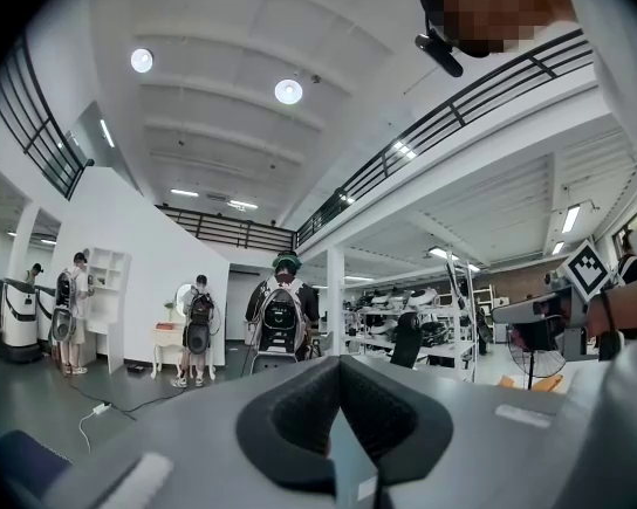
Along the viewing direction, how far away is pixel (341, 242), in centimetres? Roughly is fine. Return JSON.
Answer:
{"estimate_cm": 322}
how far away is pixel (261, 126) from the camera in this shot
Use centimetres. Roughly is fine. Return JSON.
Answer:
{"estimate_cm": 484}
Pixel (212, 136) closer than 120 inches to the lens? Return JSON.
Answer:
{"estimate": false}
